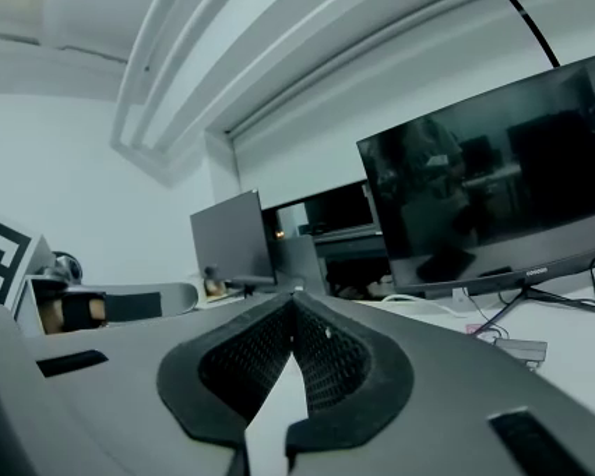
Relative to the camera, pixel 271,144 sits at a depth of one hundred eleven centimetres.
Depth-wise, pixel 416,201 exceeds pixel 235,316 by thirty centimetres.
The camera is separated from pixel 104,97 by one hundred twenty-one centimetres.
Along the camera's viewing axis, pixel 288,21 is sixty-three centimetres out.
The distance separating pixel 369,313 and pixel 326,74 is roughly one hundred eight centimetres.
The z-distance from the camera to pixel 369,313 is nine centimetres.
In this image, the depth of pixel 326,74 is roughly eighty-one centimetres.
The segment joining pixel 271,144 and pixel 416,201 has a length of ninety-four centimetres.
